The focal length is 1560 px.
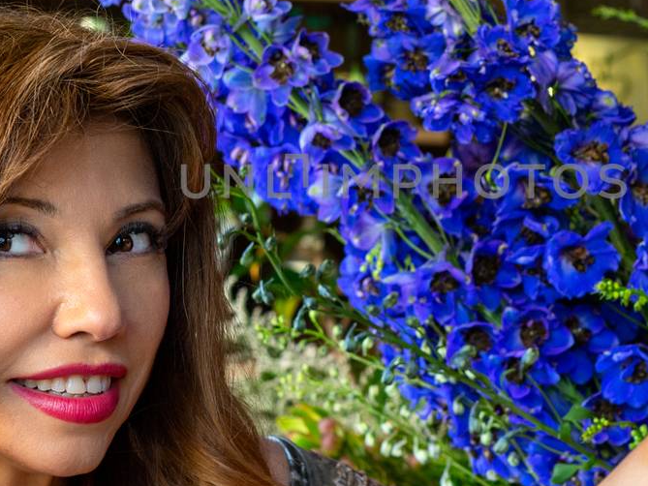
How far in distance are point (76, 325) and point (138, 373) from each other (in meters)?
0.06

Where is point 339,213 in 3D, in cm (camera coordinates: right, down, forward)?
(1, -2, 81)

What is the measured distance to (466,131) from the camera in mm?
768

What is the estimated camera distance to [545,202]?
31.0 inches

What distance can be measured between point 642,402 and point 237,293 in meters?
0.74

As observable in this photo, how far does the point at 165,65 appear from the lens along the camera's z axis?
2.85ft

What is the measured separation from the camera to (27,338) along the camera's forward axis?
0.79 meters

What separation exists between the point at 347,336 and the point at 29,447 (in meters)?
0.18

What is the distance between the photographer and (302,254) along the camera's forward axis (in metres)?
2.43

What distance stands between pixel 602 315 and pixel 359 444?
1.25 feet

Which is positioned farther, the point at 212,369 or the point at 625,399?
the point at 212,369

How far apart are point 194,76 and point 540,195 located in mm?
217

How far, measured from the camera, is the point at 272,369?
1.19 m

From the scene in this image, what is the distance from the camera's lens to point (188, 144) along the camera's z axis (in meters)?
0.89

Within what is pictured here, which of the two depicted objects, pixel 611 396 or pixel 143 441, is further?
pixel 143 441

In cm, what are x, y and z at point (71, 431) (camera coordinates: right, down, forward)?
(-13, 10, 81)

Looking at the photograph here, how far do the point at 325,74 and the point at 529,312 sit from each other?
160 millimetres

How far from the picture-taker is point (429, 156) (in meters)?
0.82

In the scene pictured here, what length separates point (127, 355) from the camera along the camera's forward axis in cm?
82

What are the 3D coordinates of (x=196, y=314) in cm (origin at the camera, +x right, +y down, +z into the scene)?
(-8, 4, 94)

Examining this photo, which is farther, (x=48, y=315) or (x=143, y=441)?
(x=143, y=441)
